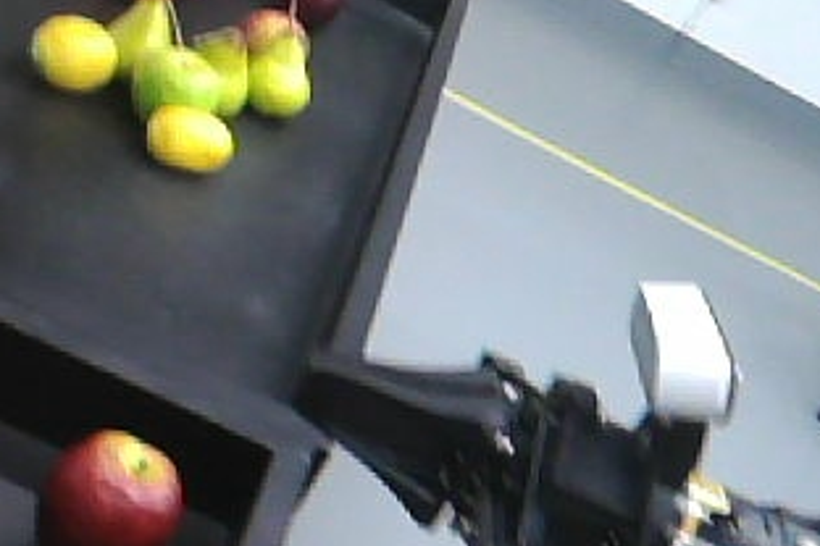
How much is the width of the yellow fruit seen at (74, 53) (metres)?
0.074 metres
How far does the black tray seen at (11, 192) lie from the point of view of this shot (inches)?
39.2 inches
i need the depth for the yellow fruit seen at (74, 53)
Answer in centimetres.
113.6 centimetres
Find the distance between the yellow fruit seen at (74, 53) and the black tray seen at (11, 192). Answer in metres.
0.201 metres
